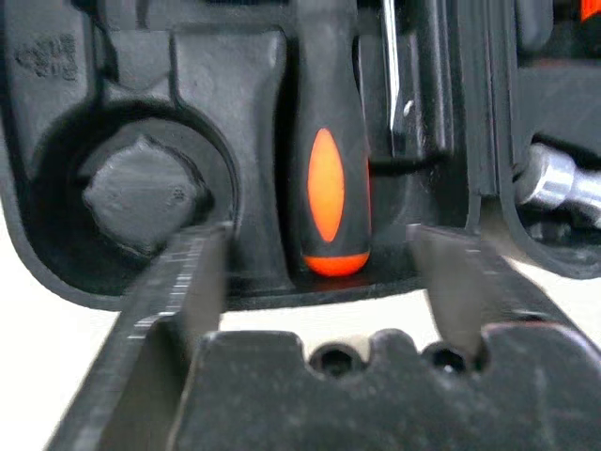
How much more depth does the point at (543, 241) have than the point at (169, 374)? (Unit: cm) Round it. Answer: 6
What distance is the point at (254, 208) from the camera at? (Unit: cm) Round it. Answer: 11
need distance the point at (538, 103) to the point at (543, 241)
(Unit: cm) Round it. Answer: 5
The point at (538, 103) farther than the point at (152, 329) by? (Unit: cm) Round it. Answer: 7
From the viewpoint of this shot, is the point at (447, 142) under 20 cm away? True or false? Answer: true
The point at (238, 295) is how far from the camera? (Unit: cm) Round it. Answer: 11
